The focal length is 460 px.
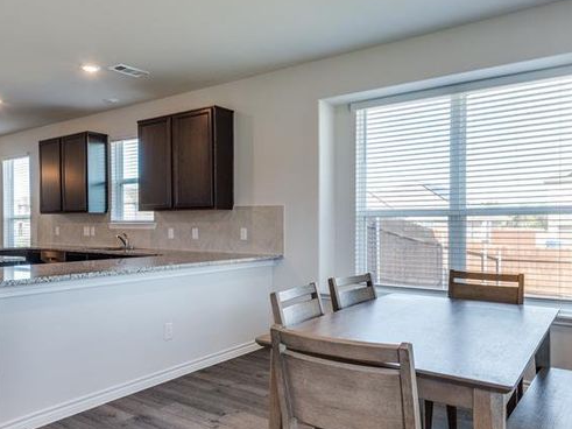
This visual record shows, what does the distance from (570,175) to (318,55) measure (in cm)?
210

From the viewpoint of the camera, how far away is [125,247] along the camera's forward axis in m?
5.42

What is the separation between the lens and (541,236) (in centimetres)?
337

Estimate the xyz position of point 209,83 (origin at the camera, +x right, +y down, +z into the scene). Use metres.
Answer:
(-0.80, -1.33, 4.72)

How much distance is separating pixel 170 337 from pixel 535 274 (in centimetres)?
268

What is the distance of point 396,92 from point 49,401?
336 centimetres

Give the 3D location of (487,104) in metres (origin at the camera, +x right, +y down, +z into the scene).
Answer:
(1.48, -0.81, 3.57)

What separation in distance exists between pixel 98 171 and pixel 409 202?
3.81 meters

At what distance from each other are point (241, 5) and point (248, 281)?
2283 millimetres

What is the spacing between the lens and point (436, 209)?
3.78 m

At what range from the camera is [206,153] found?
4452 mm

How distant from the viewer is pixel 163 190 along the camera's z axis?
15.5 feet

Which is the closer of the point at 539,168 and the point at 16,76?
the point at 539,168

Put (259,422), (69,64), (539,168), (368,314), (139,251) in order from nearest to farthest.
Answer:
(368,314) < (259,422) < (539,168) < (69,64) < (139,251)

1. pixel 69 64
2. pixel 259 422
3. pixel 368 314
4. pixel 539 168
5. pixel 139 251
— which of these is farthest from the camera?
pixel 139 251

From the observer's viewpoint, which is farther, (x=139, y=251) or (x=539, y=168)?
(x=139, y=251)

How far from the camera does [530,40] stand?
3208mm

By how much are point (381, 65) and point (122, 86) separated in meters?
2.64

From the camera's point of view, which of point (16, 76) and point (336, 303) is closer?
point (336, 303)

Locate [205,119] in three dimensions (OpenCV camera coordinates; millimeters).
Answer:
(-787, -911, 4447)

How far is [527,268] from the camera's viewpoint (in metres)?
3.41

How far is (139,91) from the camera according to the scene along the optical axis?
16.2 ft

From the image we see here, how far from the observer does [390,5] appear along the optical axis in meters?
3.10
